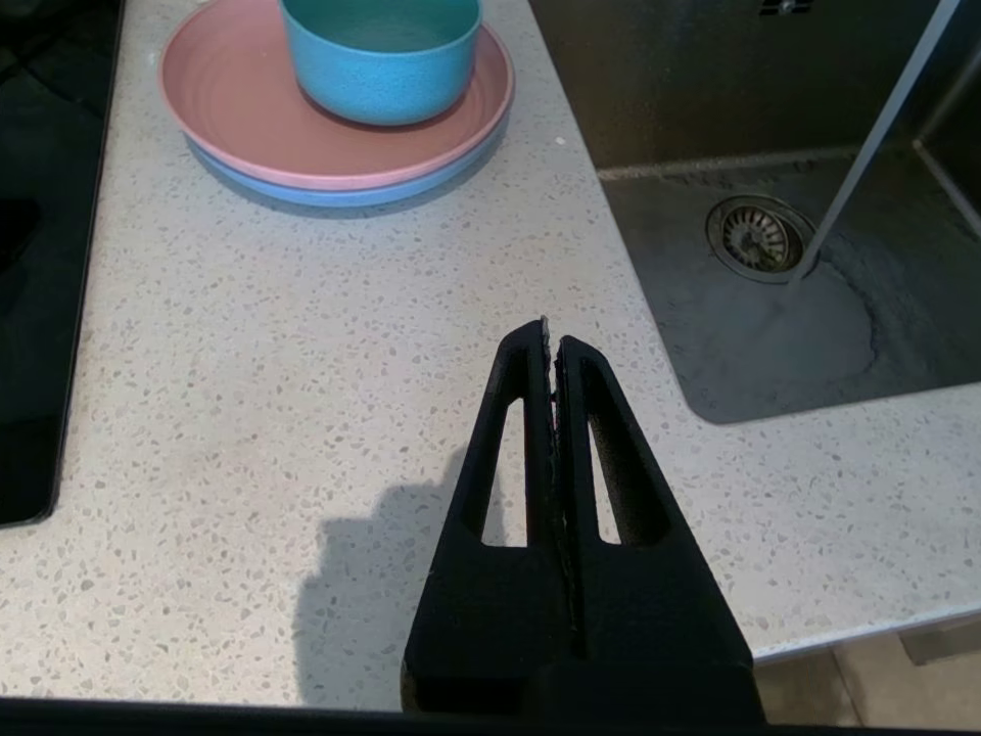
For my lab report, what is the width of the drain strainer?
3.8 inches.
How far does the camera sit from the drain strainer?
25.9 inches.
